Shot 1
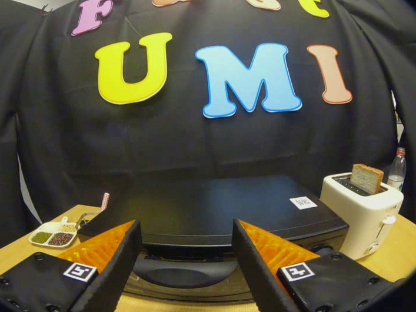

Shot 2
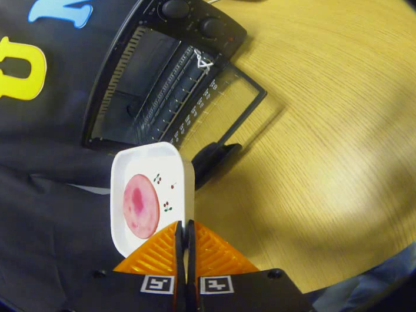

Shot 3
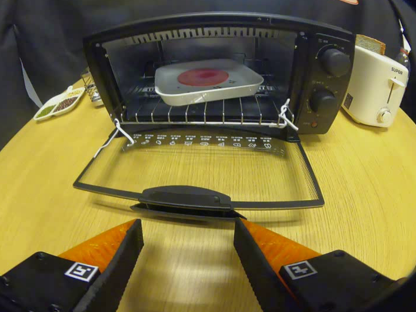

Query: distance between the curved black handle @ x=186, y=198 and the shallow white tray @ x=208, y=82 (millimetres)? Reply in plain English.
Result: The 3D distance between the curved black handle @ x=186, y=198 and the shallow white tray @ x=208, y=82 comes to 164 mm.
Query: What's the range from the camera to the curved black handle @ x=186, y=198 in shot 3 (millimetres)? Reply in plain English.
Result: The distance between the lens and the curved black handle @ x=186, y=198 in shot 3 is 150 mm.
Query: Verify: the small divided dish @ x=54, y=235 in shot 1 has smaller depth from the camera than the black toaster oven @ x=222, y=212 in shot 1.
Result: No.
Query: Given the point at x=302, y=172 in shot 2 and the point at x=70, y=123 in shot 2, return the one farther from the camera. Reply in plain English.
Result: From the camera's viewpoint, the farther of the point at x=302, y=172 in shot 2 and the point at x=70, y=123 in shot 2 is the point at x=70, y=123 in shot 2.
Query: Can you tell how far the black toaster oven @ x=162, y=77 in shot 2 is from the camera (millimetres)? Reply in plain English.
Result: Looking through the camera, the black toaster oven @ x=162, y=77 in shot 2 is about 404 mm away.
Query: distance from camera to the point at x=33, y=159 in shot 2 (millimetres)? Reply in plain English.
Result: From the look of it, the point at x=33, y=159 in shot 2 is 738 mm from the camera.
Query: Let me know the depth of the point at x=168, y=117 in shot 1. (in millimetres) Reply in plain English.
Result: The estimated depth of the point at x=168, y=117 in shot 1 from the camera is 645 mm.
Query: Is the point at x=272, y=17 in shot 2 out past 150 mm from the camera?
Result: Yes.
